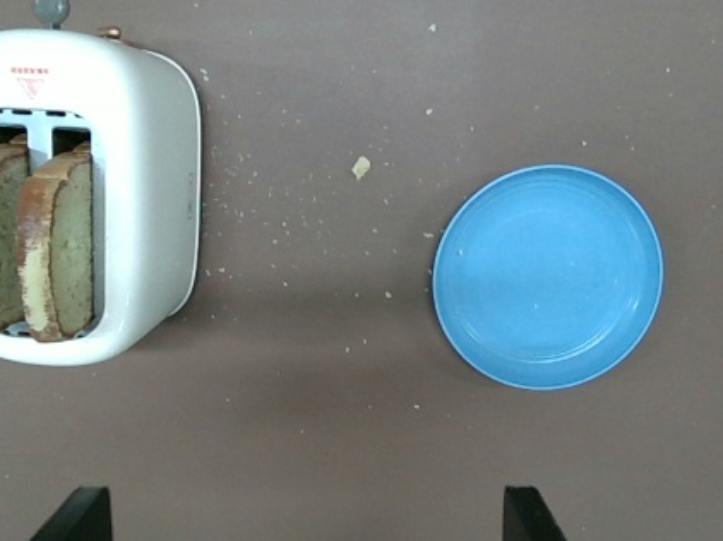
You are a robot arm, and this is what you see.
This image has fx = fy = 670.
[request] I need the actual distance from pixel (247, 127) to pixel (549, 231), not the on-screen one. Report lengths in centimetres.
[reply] 27.8
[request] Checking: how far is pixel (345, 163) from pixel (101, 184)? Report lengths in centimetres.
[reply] 22.0
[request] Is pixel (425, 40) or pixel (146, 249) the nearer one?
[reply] pixel (146, 249)
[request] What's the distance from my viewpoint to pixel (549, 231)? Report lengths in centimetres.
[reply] 58.2
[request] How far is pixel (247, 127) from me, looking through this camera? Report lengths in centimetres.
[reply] 56.9
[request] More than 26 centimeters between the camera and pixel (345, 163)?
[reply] yes
